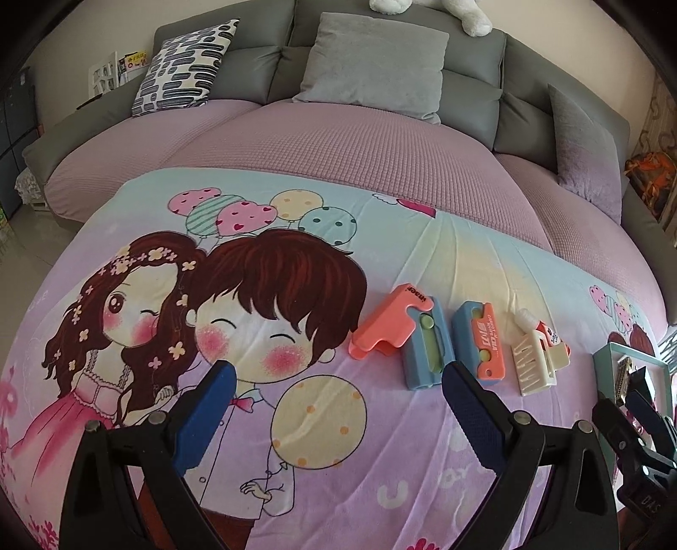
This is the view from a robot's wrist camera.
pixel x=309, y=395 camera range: 16 cm
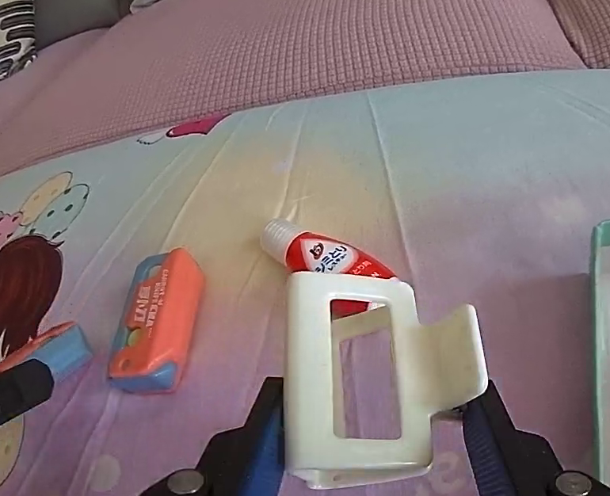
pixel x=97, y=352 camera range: 24 cm
